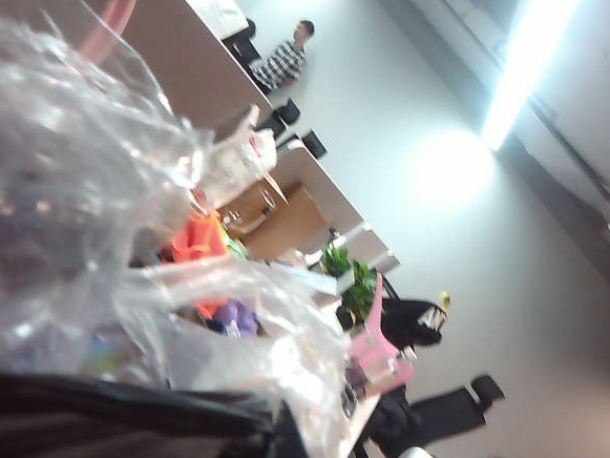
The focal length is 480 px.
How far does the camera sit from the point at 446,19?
4.34 metres

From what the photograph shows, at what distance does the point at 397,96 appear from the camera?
15.462 ft

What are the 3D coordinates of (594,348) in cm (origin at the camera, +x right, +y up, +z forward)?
(244.4, -100.6, 398.8)

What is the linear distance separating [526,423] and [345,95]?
11.210ft

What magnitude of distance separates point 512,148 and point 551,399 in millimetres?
2225

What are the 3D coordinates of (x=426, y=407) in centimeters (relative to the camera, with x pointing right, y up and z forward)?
(78.6, -114.9, 307.5)

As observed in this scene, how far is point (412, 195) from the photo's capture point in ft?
14.77

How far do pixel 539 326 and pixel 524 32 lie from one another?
2.43 m

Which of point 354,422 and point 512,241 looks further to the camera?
point 512,241

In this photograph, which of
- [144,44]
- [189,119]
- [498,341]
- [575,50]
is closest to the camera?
[144,44]

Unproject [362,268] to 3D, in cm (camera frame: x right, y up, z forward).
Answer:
(19.2, -13.1, 157.3)

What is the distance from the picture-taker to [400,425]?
2812 mm

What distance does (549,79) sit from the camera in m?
3.31

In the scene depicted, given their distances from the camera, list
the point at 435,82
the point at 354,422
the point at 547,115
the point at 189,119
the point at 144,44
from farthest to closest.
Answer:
the point at 435,82 → the point at 547,115 → the point at 354,422 → the point at 189,119 → the point at 144,44

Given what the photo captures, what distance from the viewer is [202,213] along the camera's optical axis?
0.87 m

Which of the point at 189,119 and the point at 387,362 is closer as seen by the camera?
the point at 189,119

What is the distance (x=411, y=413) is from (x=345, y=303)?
176.9cm

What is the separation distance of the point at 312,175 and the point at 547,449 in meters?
3.79

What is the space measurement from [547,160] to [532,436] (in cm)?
231.9

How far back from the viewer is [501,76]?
12.702ft

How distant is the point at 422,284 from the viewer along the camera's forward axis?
4348 mm

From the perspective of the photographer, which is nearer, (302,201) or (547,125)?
(302,201)

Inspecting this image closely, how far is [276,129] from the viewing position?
11.105 feet
